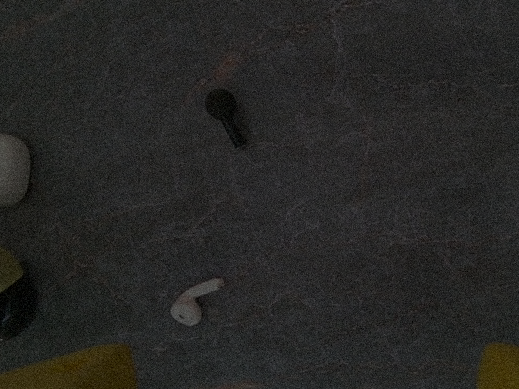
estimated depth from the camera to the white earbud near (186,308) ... 21.7 centimeters
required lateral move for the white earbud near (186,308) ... Left
